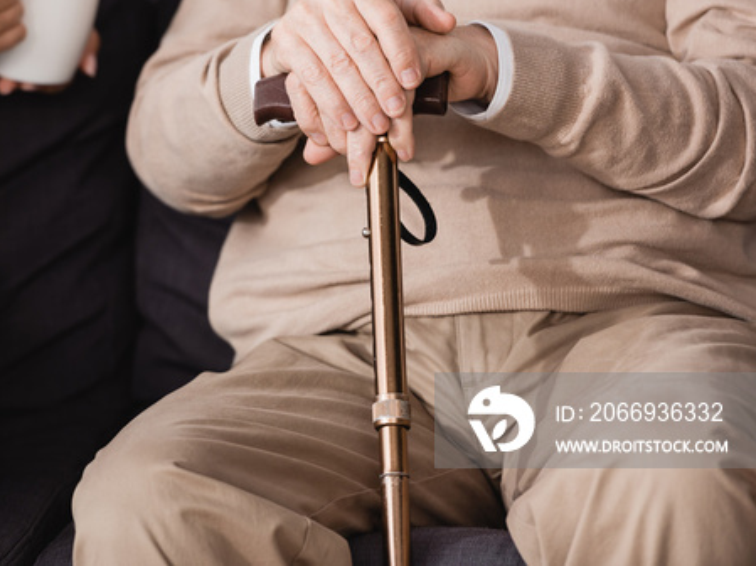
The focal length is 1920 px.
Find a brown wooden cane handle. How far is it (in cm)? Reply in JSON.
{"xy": [282, 103], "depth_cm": 114.5}
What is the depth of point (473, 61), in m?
1.120
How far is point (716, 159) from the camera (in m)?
1.162
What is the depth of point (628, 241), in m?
1.201
